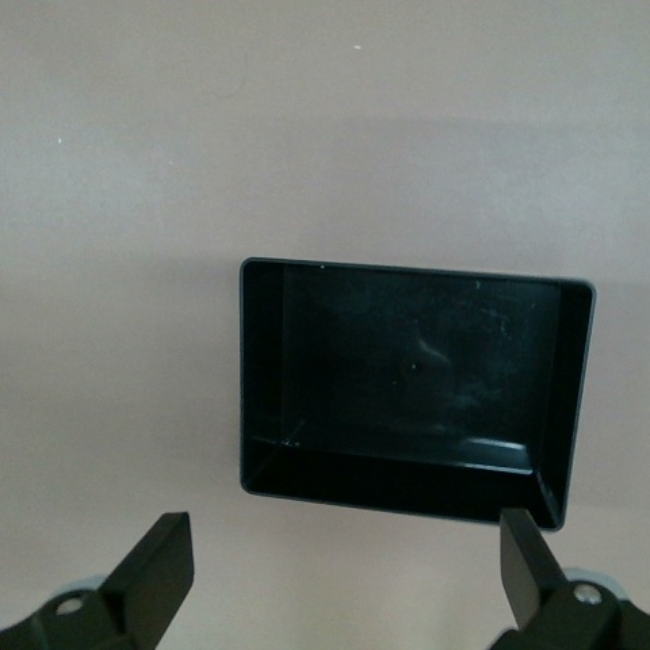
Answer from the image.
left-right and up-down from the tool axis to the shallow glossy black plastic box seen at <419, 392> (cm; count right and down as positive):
(+5.8, +6.4)
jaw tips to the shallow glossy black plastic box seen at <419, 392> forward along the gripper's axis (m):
0.428
